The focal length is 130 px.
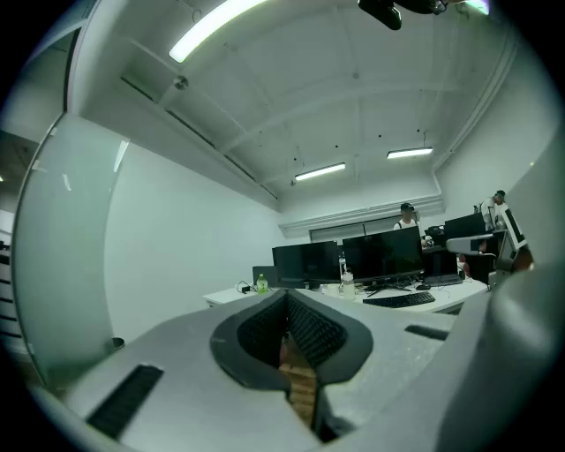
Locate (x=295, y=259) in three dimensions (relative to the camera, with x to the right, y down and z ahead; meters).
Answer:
(0.105, 0.326, 1.228)

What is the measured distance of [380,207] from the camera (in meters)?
3.170

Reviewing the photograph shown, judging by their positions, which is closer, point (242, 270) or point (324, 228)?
point (242, 270)

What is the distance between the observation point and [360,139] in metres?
2.563

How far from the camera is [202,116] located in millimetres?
1841

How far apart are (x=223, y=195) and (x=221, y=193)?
0.065 meters

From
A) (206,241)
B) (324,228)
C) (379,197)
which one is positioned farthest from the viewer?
(324,228)

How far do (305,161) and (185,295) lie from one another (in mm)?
3793

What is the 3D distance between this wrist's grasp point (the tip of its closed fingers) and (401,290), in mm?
1190

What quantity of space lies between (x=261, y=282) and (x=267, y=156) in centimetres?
300.4

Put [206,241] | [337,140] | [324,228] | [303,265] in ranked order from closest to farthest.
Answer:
[303,265] < [206,241] < [337,140] < [324,228]

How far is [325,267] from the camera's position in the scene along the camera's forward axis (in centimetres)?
107.8

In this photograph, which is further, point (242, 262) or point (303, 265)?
point (242, 262)

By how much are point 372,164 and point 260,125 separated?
10.641ft

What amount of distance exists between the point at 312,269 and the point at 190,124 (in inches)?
124.53

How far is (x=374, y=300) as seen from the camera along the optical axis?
681mm

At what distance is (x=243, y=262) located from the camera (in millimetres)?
2526

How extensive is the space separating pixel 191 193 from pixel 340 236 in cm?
412.2

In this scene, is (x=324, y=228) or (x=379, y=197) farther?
(x=324, y=228)

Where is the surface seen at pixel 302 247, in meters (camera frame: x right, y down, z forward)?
(0.167, 0.205, 1.204)

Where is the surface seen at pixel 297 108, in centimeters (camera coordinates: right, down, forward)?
(22.9, -195.5, 179.3)

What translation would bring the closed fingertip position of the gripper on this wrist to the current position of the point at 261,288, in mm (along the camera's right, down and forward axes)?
(-218, 539, 1067)

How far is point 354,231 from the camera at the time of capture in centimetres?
398.9

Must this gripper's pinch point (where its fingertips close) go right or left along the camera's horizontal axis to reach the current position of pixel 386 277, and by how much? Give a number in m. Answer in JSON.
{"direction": "right", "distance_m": 0.809}

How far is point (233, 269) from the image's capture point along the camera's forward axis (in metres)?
2.254

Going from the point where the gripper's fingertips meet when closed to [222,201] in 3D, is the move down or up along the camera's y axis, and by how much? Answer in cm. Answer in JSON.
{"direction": "up", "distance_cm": 49.5}

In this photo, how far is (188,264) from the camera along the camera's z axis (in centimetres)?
153.8
